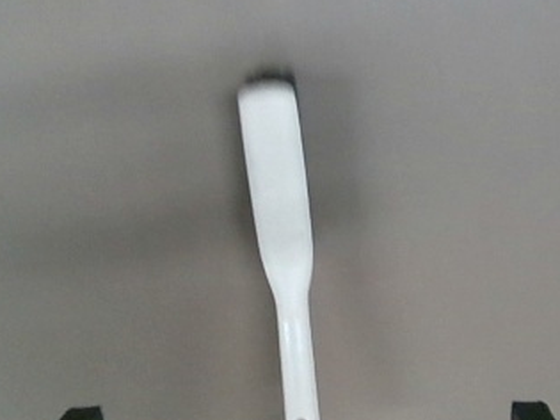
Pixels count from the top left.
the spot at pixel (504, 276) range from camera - 0.536 m
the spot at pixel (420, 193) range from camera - 0.517 m
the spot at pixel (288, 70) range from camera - 0.490 m
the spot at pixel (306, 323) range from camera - 0.513 m
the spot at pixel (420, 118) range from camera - 0.497 m
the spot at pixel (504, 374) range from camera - 0.566 m
